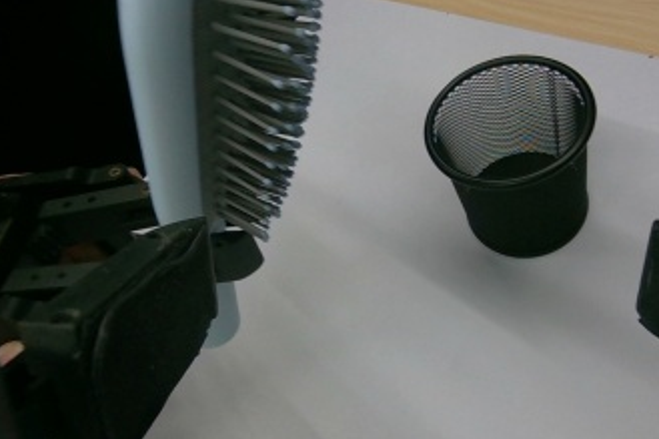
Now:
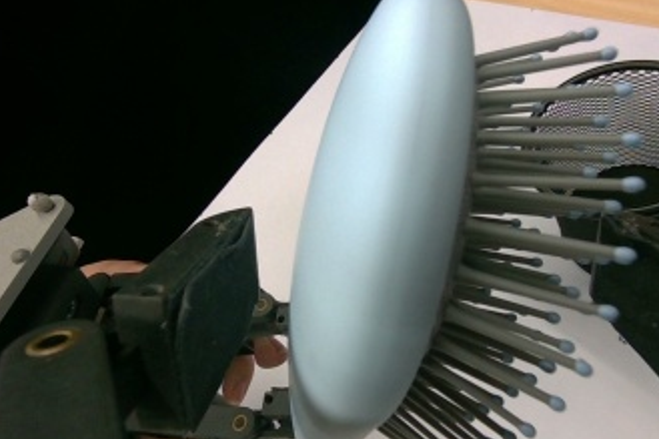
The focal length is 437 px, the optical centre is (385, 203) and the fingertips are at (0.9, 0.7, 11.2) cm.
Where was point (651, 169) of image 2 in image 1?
[541, 154]
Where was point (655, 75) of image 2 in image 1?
[537, 68]
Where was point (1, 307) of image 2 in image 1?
out of view
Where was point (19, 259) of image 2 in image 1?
out of view
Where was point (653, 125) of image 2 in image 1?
[540, 113]
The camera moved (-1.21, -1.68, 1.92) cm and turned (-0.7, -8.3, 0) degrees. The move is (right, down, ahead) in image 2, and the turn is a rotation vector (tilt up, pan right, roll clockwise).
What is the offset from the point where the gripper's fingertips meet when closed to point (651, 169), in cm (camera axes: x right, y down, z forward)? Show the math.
In image 1: (541, 154)
Lens distortion: small
With the camera's turn undone = (541, 154) rotated by (0.7, 8.3, 0) degrees = (617, 145)
Parallax in x = 617 − 651 = -34 px
Pixels from centre = 617 − 385 = 232 px
Depth = (focal length × move right − pixels from centre × move ahead) / parallax = (437 × (-1.21) − 232 × 1.92) / (-34) = (-528.77 − 445.44) / (-34) = -974.21 / (-34) = 28.7 cm
Right of the camera ≈ 17.7 cm
Down from the camera ≈ -2.3 cm
From the fingertips = (right, down, depth) − fingertips = (17.7, -2.3, 28.7) − (0.9, 0.7, 11.2) = (16.8, -3.0, 17.5) cm
Would the fingertips close on that exact spot? no
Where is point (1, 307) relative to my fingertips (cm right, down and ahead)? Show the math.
In image 1: out of view, so can't triangulate
Depth ≈ 12.1 cm
Right of the camera ≈ -10.8 cm
Down from the camera ≈ 2.9 cm
From the fingertips = (right, down, depth) − fingertips = (-10.8, 2.9, 12.1) − (0.9, 0.7, 11.2) = (-11.7, 2.2, 0.9) cm
Would the fingertips close on that exact spot? no
